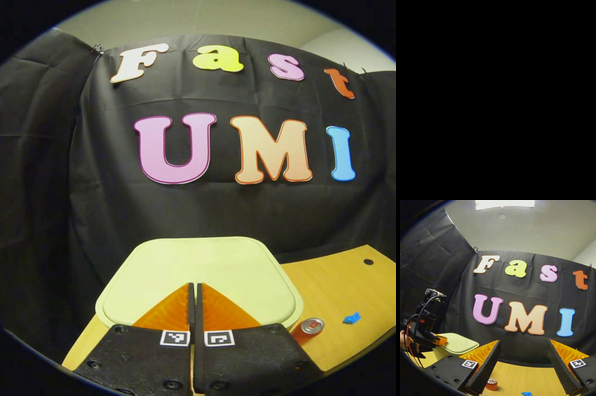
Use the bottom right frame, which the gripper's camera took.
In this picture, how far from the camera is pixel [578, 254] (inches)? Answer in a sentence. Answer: From the lens, pixel [578, 254] is about 66.8in away.
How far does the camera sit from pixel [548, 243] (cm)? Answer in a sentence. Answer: Measured from the camera, pixel [548, 243] is 175.3cm away.
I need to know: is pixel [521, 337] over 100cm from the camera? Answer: No
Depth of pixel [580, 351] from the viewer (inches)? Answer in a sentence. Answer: In this image, the depth of pixel [580, 351] is roughly 21.3in.
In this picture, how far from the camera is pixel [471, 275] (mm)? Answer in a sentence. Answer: Seen from the camera, pixel [471, 275] lies at a depth of 1145mm.
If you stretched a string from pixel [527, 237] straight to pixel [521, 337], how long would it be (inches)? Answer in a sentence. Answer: As the crow flies, pixel [527, 237] to pixel [521, 337] is 89.1in.
